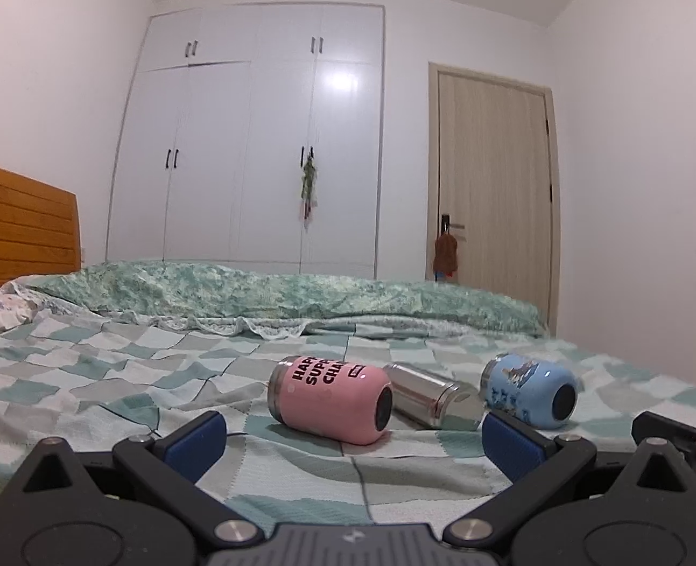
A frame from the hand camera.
The distance separating the blue cup at pixel (529, 397) and the pink cup at pixel (330, 405) is roughly 0.23 m.
A string stretched from the folded green quilt at pixel (276, 298) to the steel cup at pixel (433, 404) would measure 0.83 m.
Looking through the camera, the pink cup at pixel (330, 405) is about 0.36 m away.
The camera is separated from the white wardrobe at pixel (260, 144) by 2.27 m.
In the real scene, the white wardrobe at pixel (260, 144) and the door at pixel (492, 187) are separated by 1.43 m, point to point.
The door at pixel (492, 187) is at a depth of 2.36 m.
A straight line from the spot at pixel (442, 392) to the spot at pixel (302, 39) would be 2.58 m long.
The estimated depth of the spot at pixel (318, 252) from the camera is 2.29 m.
